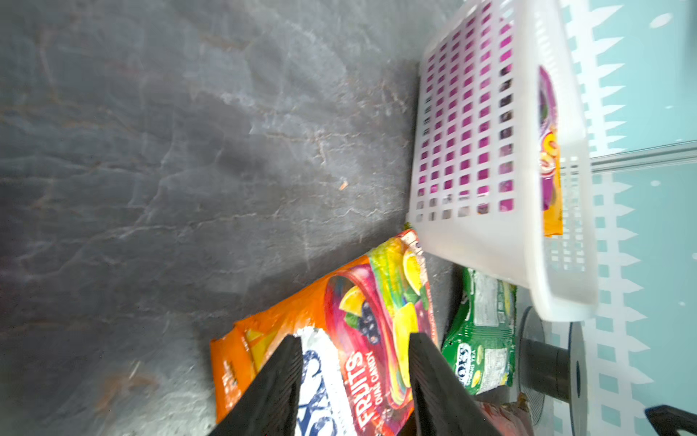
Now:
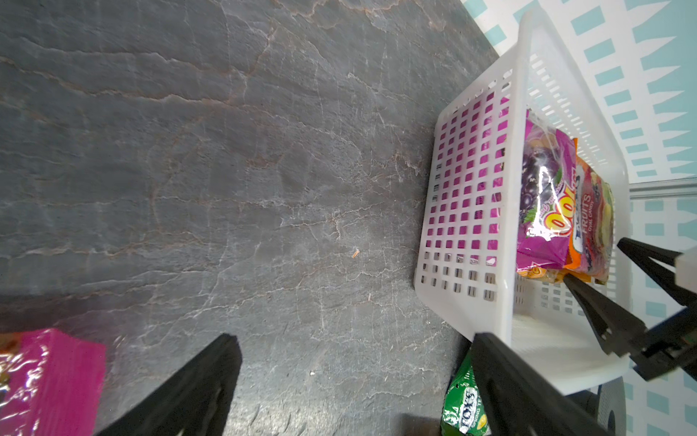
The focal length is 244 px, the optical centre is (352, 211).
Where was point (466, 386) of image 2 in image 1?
[460, 342]
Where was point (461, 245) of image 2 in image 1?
[464, 166]
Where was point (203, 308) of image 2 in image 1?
[136, 226]
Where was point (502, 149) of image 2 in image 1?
[508, 51]
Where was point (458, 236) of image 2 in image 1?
[460, 158]
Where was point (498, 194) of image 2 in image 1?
[508, 97]
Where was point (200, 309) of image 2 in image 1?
[131, 226]
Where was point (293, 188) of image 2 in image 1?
[265, 89]
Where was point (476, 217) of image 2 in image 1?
[481, 130]
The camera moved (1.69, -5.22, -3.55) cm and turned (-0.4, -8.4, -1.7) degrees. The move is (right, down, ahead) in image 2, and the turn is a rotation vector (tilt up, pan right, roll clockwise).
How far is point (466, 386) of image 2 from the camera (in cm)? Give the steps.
Same point in image 1: (460, 342)
Lens distortion: small, but non-square pixels can throw off triangulation
Depth ≈ 27.0 cm
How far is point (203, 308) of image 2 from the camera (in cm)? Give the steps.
Same point in image 1: (136, 226)
Lens distortion: small
With the camera's turn undone = (136, 226) rotated by (0.4, 8.4, 1.7) degrees = (193, 218)
Parallax in y = 218 - 308 = -90 px
Pixels from centre = 218 - 211 = 7 px
Depth = (focal length * move down - pixels from centre * move ahead) / parallax = (244 * (-5.22) - 7 * (-3.55)) / (-90) = (-1273.68 - (-24.85)) / (-90) = -1248.83 / (-90) = 13.9 cm
